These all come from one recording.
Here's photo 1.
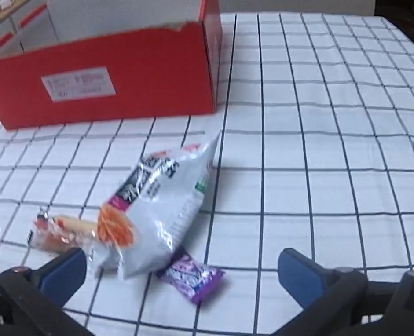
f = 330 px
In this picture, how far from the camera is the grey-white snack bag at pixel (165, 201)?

0.23 m

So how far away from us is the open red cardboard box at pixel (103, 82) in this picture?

0.31 m

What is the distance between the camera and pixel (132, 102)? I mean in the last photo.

0.33 m

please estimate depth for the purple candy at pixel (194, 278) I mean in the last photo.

0.20 m

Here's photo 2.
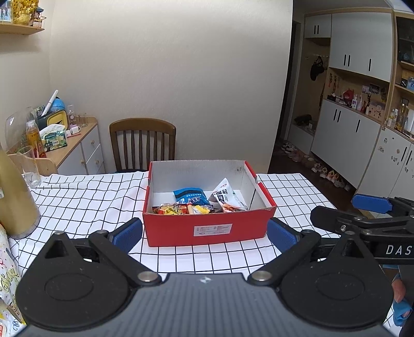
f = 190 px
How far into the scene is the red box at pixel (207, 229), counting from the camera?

0.39 m

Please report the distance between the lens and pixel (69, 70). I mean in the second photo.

0.87 m

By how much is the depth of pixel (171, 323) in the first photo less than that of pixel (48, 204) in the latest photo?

0.26 m

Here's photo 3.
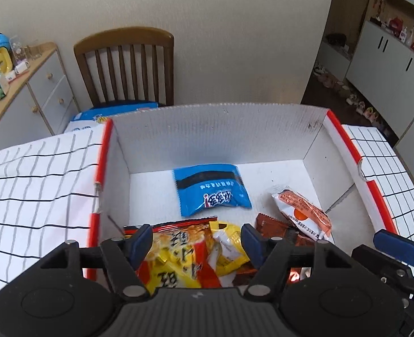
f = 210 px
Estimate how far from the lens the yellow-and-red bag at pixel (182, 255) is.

0.18 m

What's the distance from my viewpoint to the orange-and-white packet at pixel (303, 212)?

0.22 m

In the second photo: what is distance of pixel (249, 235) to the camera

0.43 m

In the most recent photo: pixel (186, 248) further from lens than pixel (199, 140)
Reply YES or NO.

NO

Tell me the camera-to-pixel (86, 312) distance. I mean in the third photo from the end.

0.20 m

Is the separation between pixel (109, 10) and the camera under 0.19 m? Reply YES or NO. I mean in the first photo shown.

NO

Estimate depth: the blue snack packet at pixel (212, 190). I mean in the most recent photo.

0.25 m

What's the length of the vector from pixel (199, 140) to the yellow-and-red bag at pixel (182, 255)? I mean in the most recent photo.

0.14 m

